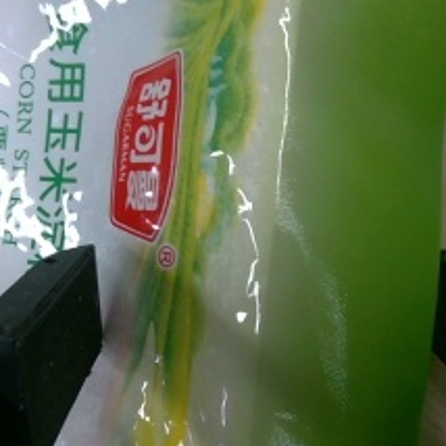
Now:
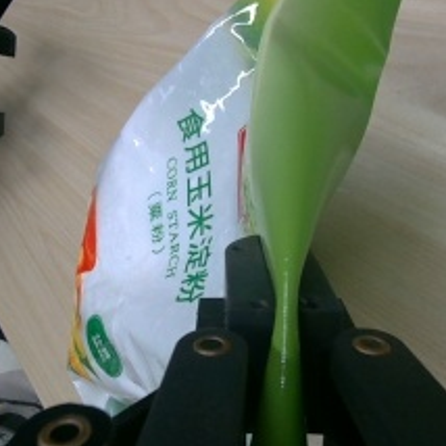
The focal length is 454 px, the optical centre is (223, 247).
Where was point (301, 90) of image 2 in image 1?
out of view
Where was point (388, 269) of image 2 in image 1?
hidden
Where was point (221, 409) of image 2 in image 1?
on the gripper
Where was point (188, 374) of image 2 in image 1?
on the gripper
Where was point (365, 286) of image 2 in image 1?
hidden
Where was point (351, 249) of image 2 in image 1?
hidden
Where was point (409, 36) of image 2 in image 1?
out of view
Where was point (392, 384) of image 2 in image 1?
on the gripper
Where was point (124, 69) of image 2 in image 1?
out of view
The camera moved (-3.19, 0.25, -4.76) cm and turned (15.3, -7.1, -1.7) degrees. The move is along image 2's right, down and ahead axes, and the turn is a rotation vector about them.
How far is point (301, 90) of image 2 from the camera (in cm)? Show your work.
Same point in image 1: out of view, so can't triangulate
Depth by eye ~ 9.9 cm
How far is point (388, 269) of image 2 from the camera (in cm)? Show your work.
Same point in image 1: hidden, so can't triangulate
Depth by eye ~ 18.2 cm
